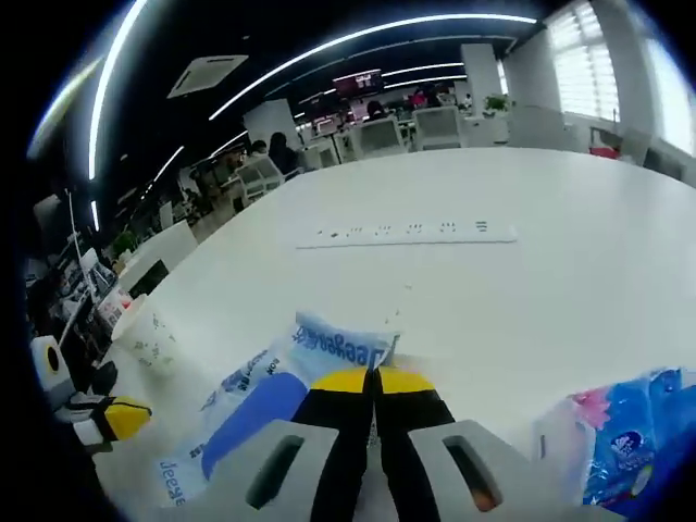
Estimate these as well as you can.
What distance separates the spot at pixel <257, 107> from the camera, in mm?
Approximately 3736 millimeters
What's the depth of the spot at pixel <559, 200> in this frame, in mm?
Approximately 265 millimeters
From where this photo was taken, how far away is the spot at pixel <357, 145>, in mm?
Approximately 2245 millimeters
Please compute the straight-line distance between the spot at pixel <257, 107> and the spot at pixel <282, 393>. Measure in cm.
Approximately 563.6 centimeters
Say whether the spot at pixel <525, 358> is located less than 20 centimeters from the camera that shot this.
Yes
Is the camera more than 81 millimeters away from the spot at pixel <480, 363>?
Yes
